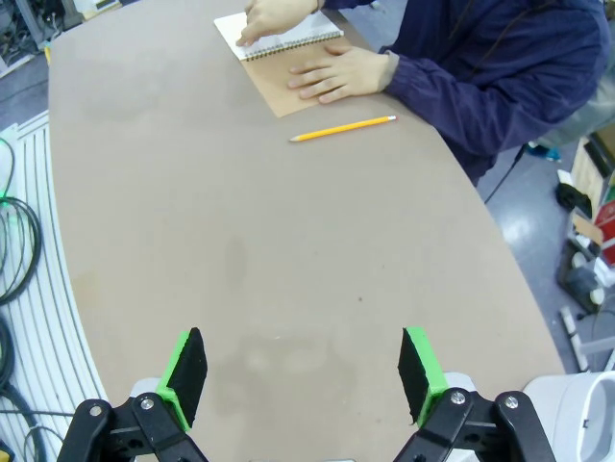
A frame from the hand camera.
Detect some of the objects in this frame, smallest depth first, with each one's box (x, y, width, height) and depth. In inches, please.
- black cable: [0, 197, 42, 109], 19.1 in
- spiral notebook: [214, 12, 135, 105], 21.2 in
- red box: [595, 200, 20, 66], 58.1 in

